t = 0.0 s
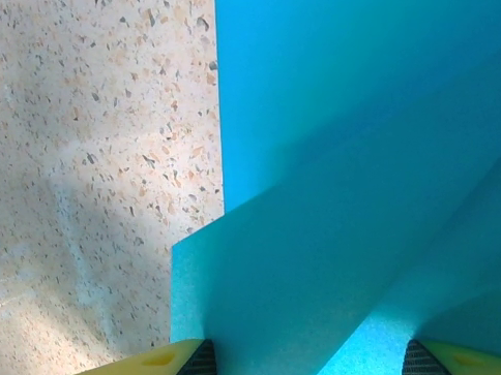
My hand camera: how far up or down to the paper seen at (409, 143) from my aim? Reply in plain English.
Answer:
Jog 0.051 m up.
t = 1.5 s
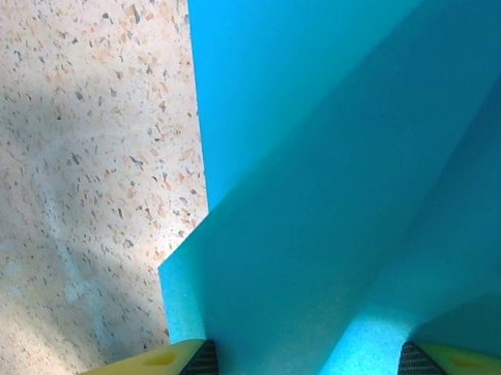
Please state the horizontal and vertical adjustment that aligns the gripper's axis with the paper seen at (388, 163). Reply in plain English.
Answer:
That's 0.014 m to the right and 0.046 m up.
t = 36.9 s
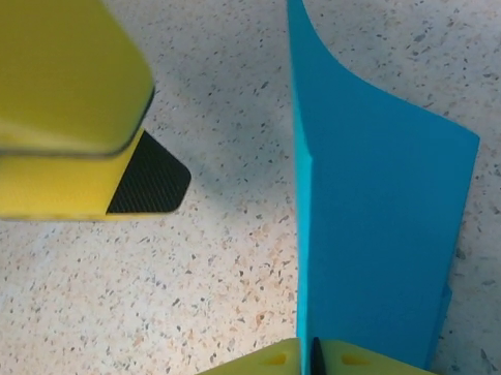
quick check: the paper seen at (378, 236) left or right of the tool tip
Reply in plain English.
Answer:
Hmm, right.
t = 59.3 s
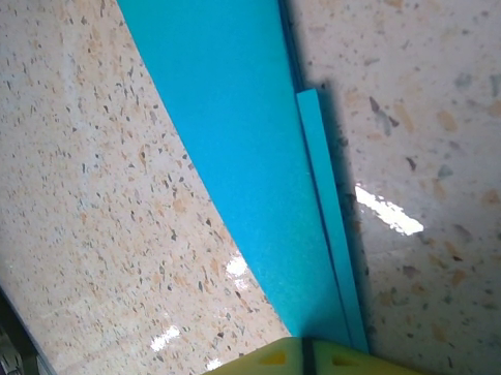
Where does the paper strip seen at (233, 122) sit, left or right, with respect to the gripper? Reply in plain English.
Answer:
From what I can see, left.
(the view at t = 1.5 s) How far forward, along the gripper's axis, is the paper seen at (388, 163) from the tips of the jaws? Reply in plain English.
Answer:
Estimated 0.005 m.
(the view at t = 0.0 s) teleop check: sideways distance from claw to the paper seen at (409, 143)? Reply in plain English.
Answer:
0.017 m to the right to line up with the paper seen at (409, 143).
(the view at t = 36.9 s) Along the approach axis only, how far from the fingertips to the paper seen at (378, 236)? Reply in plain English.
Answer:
Something like 0.054 m.
